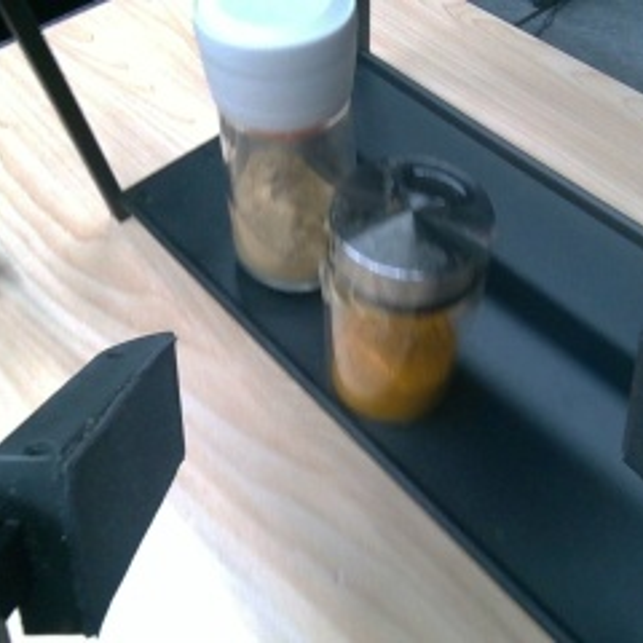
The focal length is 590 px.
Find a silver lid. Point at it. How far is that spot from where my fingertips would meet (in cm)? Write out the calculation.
Where the fingertips would meet: at (393, 356), depth ~ 11.2 cm
Silver lid: at (413, 212), depth ~ 18.2 cm
Ahead = object depth - fingertip depth = 18.2 - 11.2 = 7.0 cm
Right of the fingertips ~ 1.2 cm
Down from the fingertips ~ -4.0 cm
Distance = sqrt(ahead**2 + right**2 + down**2) = sqrt(7.0**2 + 1.2**2 + (-4.0)**2) = 8.2 cm
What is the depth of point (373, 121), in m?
0.37
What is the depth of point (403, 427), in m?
0.26
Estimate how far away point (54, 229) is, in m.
0.34
